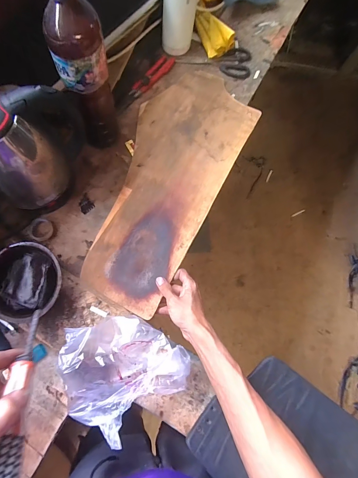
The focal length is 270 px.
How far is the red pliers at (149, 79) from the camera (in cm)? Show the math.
Opposite edges: (171, 57), (132, 97)
Real span across the line of sight ≈ 13.8 cm
Span in the image = √((171 - 132)² + (97 - 57)²) = 56 px
Depth = focal length × real span / span in the image = 270 × 13.8 / 56 = 66.5 cm
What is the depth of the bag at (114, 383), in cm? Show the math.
Opposite edges: (120, 315), (120, 449)
Real span across the line of sight ≈ 22.3 cm
Span in the image = 449 - 315 = 134 px
Depth = focal length × real span / span in the image = 270 × 22.3 / 134 = 44.9 cm
